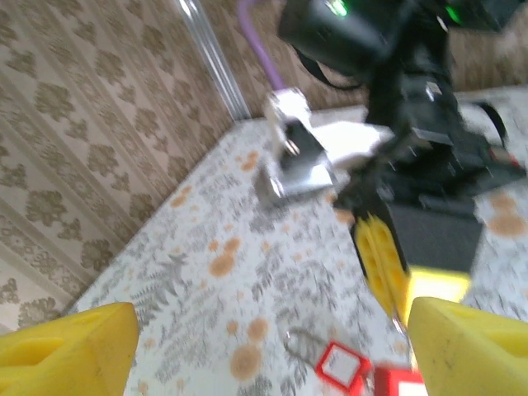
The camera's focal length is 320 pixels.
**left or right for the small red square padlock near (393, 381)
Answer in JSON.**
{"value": "right"}

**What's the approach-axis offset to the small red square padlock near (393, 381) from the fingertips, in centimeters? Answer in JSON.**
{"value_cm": 3.3}

